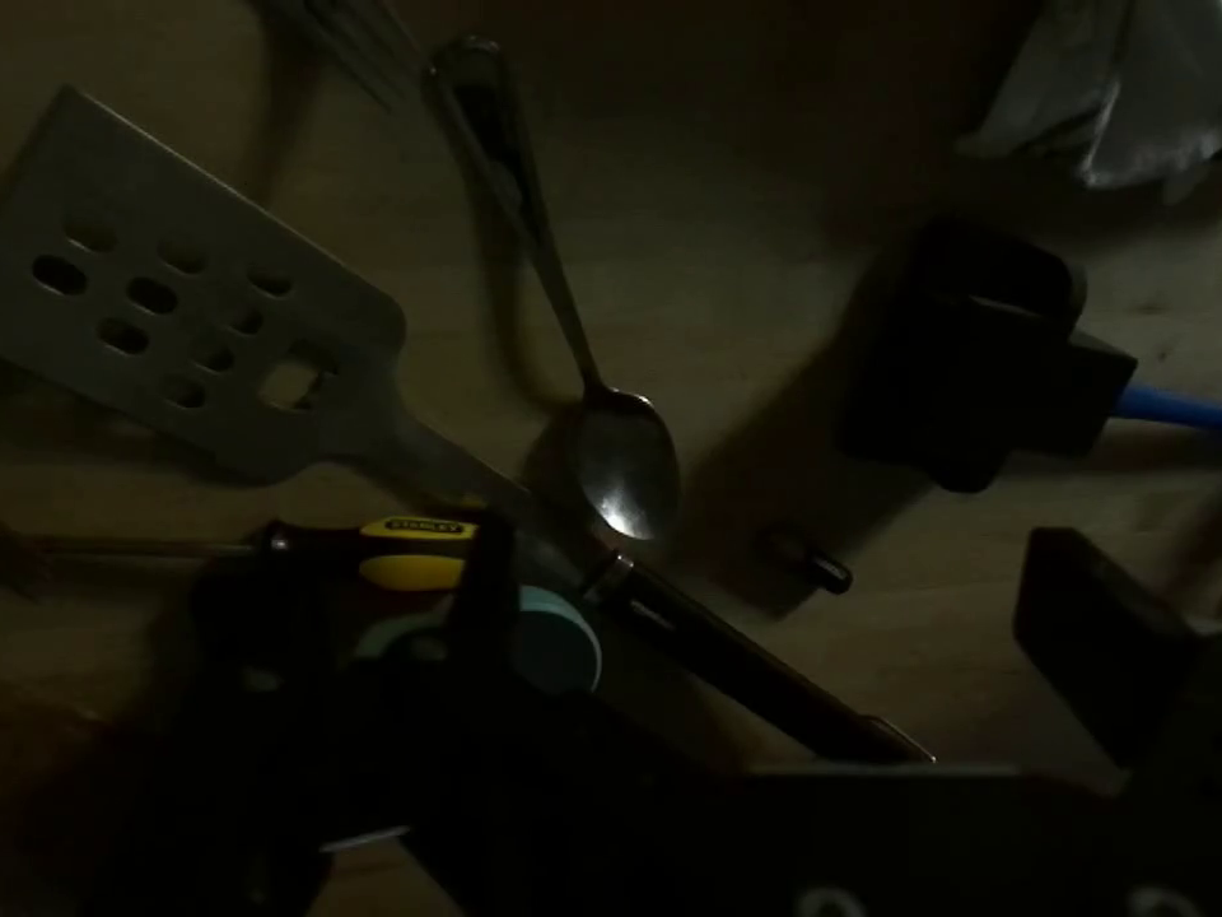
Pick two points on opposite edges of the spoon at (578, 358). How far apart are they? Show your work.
True size ≈ 19.7 cm
Opposite edges: (442, 49), (656, 536)
Size in pixels = √((656 - 442)² + (536 - 49)²) = 532 px
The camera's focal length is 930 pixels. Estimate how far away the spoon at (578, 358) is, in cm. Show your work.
Distance = focal length · true size / size in pixels = 930 · 19.7 / 532 = 34.4 cm
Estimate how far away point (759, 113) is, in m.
0.331
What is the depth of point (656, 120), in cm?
32.3
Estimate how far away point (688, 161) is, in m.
0.333
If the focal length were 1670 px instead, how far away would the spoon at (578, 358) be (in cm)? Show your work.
Distance = focal length · true size / size in pixels = 1670 · 19.7 / 532 = 61.8 cm
